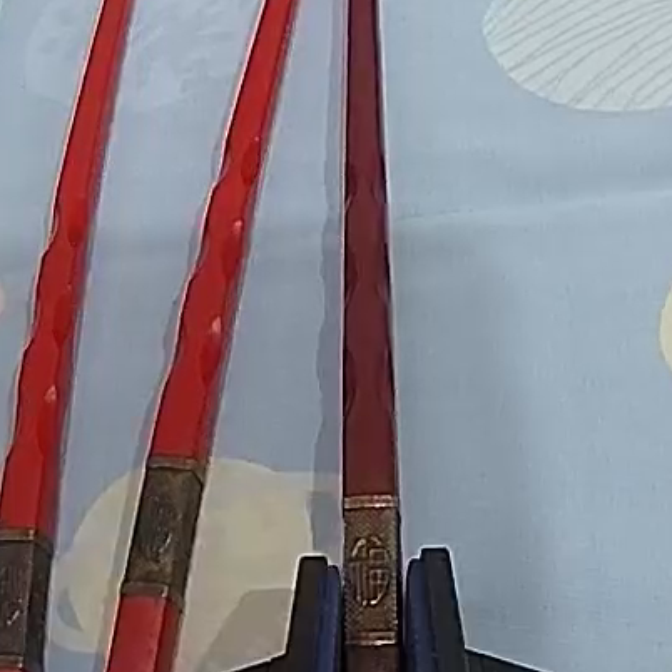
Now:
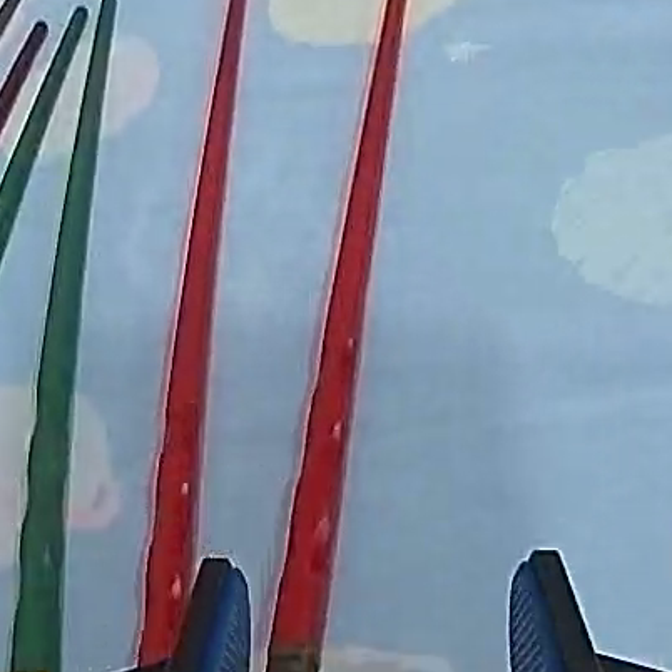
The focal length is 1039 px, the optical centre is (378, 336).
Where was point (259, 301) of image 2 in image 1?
[164, 106]
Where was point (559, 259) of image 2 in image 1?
[490, 64]
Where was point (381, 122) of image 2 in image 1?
out of view
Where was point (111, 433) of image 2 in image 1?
out of view
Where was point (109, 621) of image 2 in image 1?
out of view
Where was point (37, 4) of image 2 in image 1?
out of view
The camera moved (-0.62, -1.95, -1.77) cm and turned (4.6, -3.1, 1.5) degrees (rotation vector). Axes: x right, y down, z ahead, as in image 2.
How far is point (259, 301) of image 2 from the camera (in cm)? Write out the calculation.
In image 1: (164, 106)
Lens distortion: too large to triangulate
Depth by eye ≈ 20.5 cm
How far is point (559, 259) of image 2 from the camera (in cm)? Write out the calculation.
In image 1: (490, 64)
Lens distortion: too large to triangulate
Depth by eye ≈ 19.8 cm
